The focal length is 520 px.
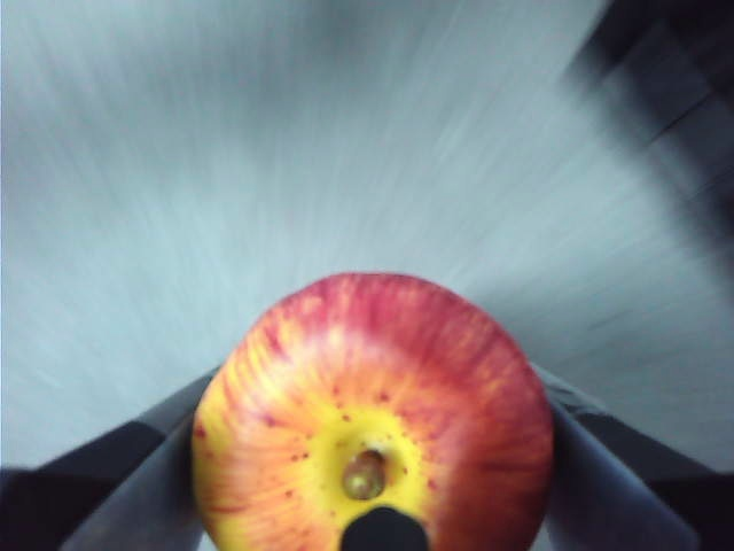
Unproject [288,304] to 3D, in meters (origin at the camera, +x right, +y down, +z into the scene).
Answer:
(-0.016, 0.006, 0.094)

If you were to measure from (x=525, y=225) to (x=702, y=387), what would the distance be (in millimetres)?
94

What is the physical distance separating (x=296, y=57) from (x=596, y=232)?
0.15m

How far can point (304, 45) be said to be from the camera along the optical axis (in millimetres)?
237

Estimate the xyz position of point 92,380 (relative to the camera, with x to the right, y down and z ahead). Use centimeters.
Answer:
(-11.6, 4.3, 21.2)

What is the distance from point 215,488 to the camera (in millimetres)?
87

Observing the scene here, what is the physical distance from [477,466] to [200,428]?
0.157 ft

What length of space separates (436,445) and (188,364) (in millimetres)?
155

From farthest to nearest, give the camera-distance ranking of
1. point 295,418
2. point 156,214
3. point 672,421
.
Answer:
point 156,214, point 672,421, point 295,418

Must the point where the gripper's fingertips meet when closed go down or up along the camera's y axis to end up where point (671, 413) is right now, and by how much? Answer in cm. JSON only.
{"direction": "down", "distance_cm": 2.9}

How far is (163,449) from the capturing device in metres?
0.09

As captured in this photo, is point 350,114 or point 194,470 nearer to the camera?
point 194,470

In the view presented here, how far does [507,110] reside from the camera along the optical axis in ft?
0.75

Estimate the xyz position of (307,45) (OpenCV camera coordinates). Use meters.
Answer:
(-0.031, -0.105, 0.237)

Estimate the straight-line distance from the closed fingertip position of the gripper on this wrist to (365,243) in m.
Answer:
0.10

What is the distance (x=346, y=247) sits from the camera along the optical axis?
0.22 meters

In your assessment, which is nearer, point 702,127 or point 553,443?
point 553,443

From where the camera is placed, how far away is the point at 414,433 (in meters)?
0.08

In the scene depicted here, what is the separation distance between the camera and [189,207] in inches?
8.87

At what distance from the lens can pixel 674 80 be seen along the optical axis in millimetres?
203

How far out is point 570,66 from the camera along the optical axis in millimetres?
231

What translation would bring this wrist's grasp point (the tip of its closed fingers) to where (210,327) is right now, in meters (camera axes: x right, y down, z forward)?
(-0.069, -0.004, 0.081)

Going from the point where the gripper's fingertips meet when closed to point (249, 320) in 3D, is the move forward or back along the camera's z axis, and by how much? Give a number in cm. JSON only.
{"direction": "forward", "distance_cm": 8.2}

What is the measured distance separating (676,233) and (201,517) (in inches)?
8.25

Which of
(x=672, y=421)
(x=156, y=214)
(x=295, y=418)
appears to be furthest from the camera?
(x=156, y=214)
